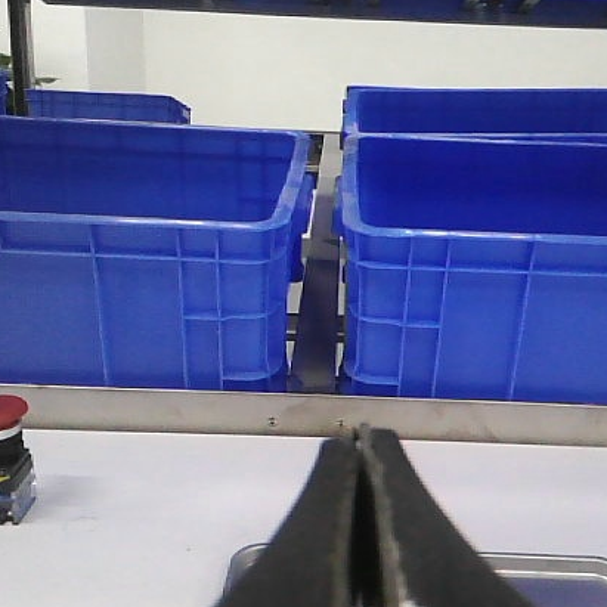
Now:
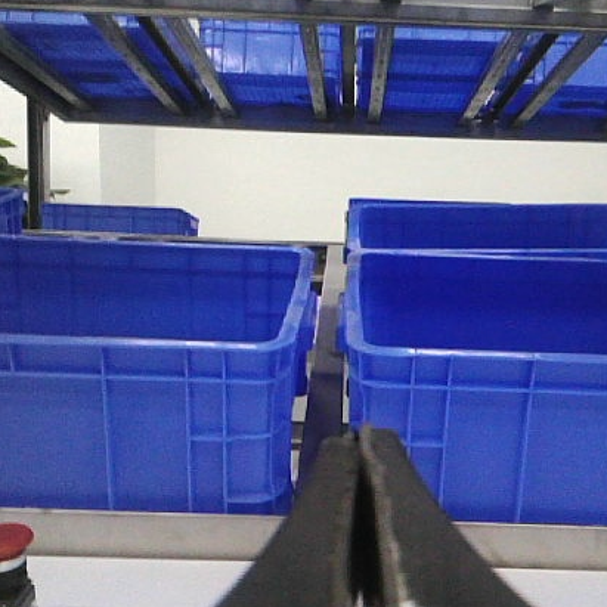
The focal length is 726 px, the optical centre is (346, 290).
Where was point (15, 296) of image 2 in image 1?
[1, 177]
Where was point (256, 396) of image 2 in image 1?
[250, 276]
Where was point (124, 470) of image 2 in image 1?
[119, 348]
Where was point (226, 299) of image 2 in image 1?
[219, 182]
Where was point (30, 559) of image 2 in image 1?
[27, 430]
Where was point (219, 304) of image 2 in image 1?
[211, 188]
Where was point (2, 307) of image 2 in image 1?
out of view
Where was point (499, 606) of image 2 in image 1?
on the gripper
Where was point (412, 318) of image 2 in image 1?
[410, 204]
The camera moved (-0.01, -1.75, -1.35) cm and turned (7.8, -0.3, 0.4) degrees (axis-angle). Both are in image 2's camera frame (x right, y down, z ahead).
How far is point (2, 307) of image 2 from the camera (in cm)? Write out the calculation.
Same point in image 1: out of view, so can't triangulate
Depth by eye ≈ 85.5 cm
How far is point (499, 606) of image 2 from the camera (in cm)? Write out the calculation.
Same point in image 1: it moves with the camera, so can't triangulate
Depth by eye ≈ 6.9 cm
